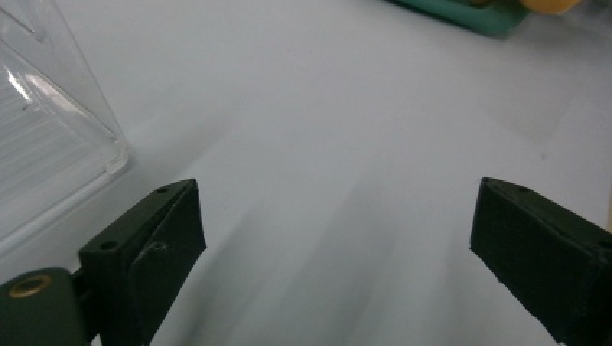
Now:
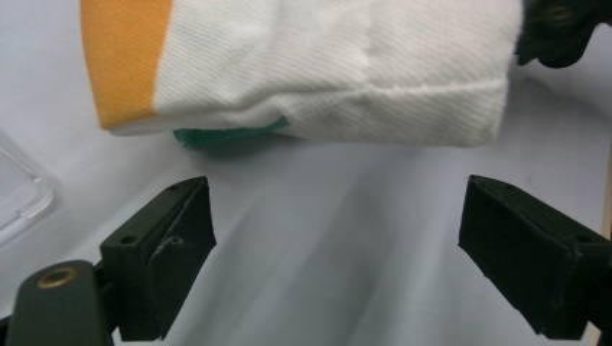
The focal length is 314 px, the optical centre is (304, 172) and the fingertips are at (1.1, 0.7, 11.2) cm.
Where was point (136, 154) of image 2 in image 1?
[193, 126]
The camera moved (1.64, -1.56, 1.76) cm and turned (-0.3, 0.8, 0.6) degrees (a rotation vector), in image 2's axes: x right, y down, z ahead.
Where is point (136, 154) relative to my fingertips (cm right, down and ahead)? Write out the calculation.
In image 1: (193, 126)
Lens distortion: small
Corrected for the turn = (193, 126) rotated by (0.3, -0.8, -0.6) degrees = (187, 125)
Disparity in x = 187 - 136 = 51 px
Pixels from centre = 187 - 304 = -117 px
Depth = (focal length · move right - pixels from centre · move ahead) / disparity = (314 · 1.64 - (-117) · 1.76) / 51 = (514.96 - (-205.92)) / 51 = 720.88 / 51 = 14.1 cm
Right of the camera = (x - centre x) · depth / focal length = (136 - 304) · 14.1 / 314 = -7.5 cm
Down from the camera = (y - centre y) · depth / focal length = (154 - 172) · 14.1 / 314 = -0.8 cm
Offset = (right, down, depth) - fingertips = (-7.5, -0.8, 14.1) - (1.1, 0.7, 11.2) = (-8.6, -1.5, 2.9) cm
Between the fingers? no
